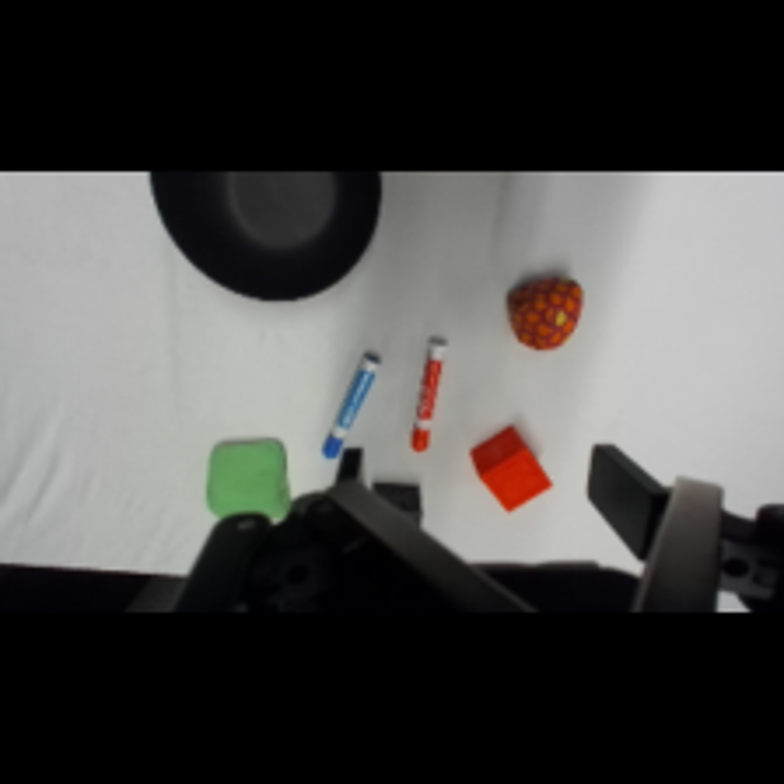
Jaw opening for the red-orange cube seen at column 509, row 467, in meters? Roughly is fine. 0.06m.
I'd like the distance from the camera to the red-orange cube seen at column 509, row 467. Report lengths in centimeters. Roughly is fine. 43cm.
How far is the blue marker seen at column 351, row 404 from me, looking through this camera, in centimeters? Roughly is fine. 44cm.
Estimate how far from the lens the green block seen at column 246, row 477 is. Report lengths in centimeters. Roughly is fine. 45cm.
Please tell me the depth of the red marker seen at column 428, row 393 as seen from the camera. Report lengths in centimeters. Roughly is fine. 43cm.
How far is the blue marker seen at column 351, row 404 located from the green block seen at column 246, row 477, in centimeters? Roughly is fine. 14cm.
